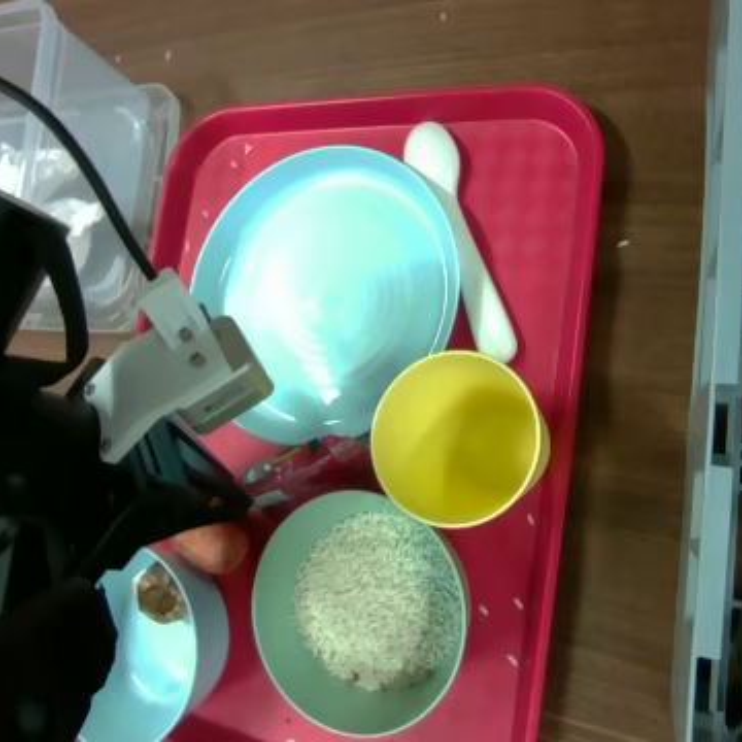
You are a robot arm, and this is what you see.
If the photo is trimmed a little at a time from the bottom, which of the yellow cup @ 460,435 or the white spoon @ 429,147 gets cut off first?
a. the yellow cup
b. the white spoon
a.
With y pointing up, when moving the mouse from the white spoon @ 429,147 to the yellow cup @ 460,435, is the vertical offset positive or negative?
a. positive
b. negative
b.
